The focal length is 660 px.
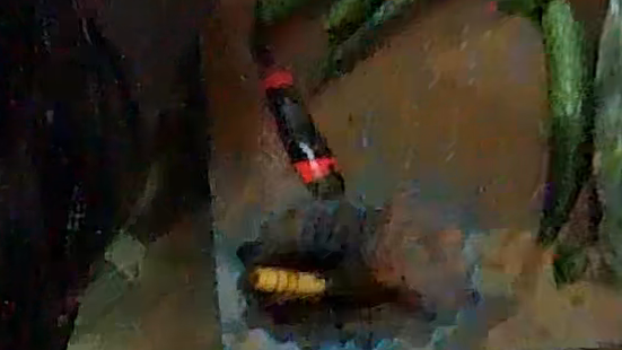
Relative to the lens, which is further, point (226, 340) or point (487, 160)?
point (487, 160)

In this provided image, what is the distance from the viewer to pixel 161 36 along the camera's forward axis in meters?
0.65

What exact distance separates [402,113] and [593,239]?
0.22 metres

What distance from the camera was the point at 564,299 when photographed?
0.68m

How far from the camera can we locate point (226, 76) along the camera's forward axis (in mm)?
670

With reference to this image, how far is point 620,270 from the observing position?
0.66m

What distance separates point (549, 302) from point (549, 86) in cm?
21.9

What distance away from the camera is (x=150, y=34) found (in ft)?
2.12

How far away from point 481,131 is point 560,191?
9.7cm

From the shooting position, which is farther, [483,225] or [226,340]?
[483,225]

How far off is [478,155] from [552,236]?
0.11 meters

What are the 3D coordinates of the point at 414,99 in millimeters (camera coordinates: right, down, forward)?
(106, -78, 709)

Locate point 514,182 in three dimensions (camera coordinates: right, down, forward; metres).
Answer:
(0.204, 0.008, 0.698)

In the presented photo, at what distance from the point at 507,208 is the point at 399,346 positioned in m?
0.18

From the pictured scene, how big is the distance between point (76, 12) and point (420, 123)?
1.180ft

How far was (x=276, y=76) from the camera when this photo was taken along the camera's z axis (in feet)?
2.25

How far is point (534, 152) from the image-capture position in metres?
0.70

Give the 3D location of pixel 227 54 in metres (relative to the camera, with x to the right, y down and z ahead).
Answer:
(-0.086, -0.122, 0.673)

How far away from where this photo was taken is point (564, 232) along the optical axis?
687 millimetres

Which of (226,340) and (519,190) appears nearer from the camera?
(226,340)

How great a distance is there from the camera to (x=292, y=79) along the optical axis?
2.258ft
